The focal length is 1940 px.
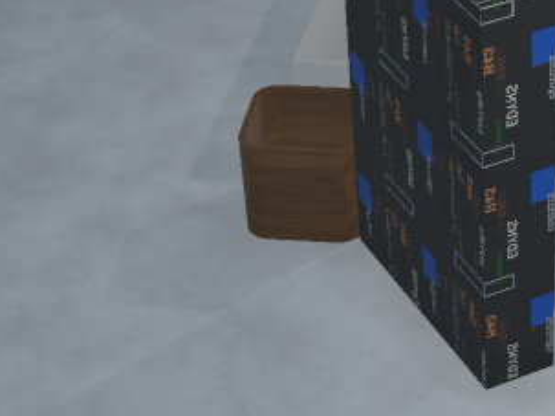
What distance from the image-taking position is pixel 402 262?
1.395 m

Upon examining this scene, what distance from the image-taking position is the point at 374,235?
143.3 centimetres

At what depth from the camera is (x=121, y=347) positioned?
1384 millimetres

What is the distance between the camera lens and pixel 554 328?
131.1cm

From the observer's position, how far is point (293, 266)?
144.5 centimetres

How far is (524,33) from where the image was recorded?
1166 millimetres

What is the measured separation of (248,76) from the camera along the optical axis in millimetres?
1668
